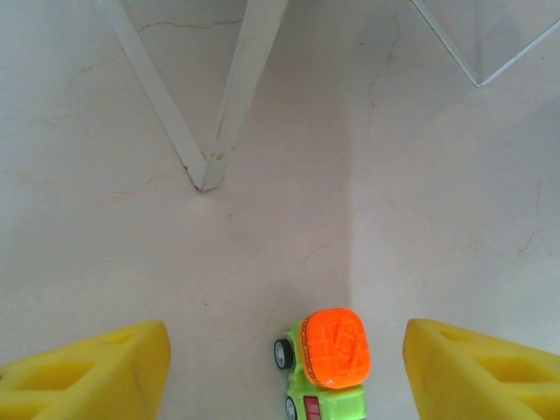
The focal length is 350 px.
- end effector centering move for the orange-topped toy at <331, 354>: right by 0.017 metres, down by 0.033 metres
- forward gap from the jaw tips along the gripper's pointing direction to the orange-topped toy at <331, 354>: 0.024 metres
